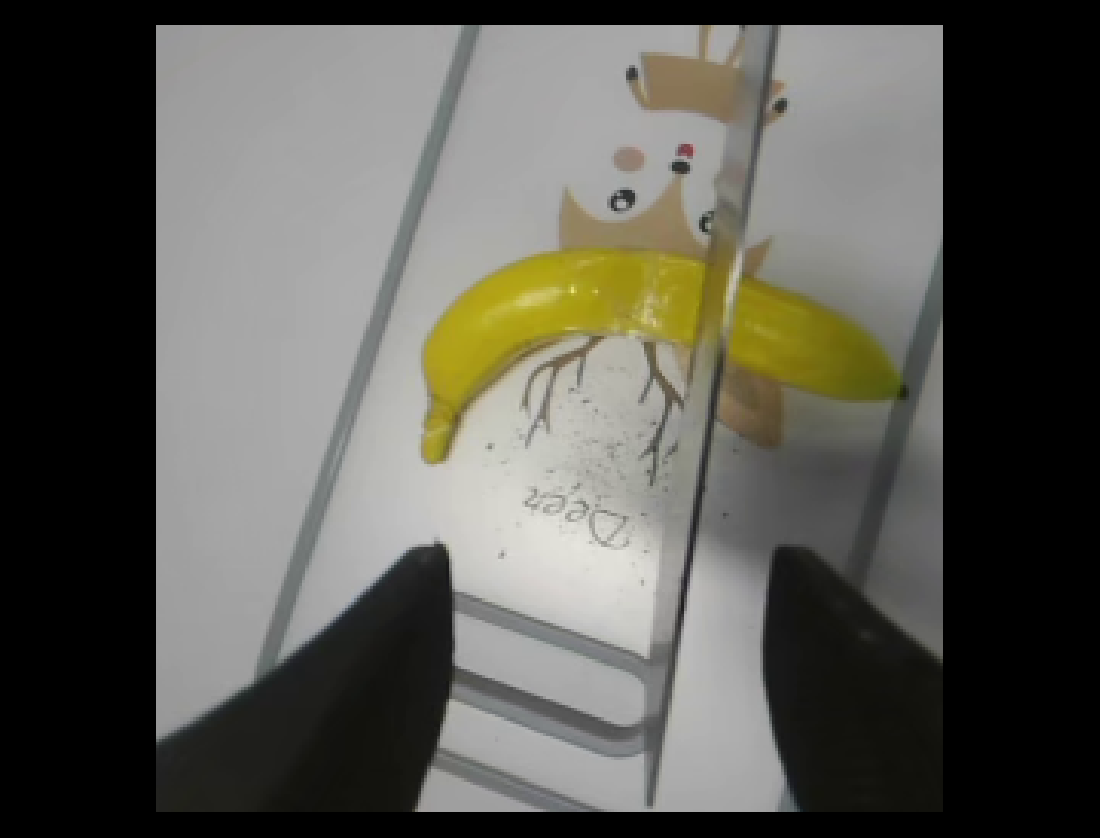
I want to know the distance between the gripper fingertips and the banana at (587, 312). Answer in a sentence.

Distance from the claw tips to the banana at (587, 312) is estimated at 190 mm.

